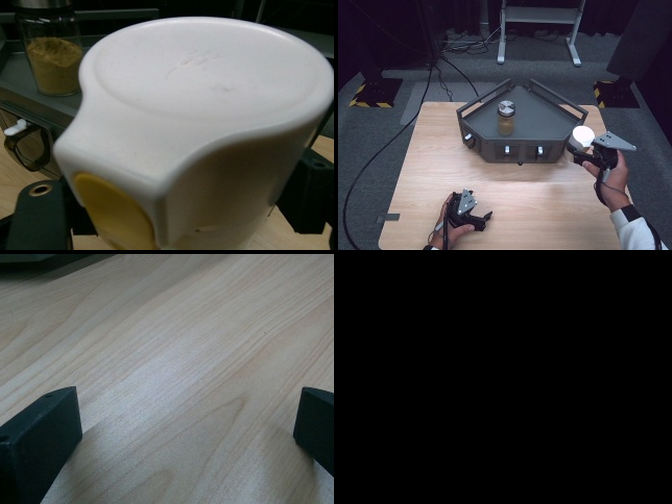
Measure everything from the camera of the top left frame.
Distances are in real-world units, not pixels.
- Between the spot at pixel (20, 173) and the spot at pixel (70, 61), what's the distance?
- 175 mm.
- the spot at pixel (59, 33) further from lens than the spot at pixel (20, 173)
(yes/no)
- No.
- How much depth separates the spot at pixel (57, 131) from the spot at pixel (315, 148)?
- 159 mm.
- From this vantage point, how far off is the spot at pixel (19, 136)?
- 217 mm.
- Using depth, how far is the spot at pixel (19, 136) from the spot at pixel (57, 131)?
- 38 mm.
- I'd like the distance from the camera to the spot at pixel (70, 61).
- 250 mm.
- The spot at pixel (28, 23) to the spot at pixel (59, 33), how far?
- 28 mm.
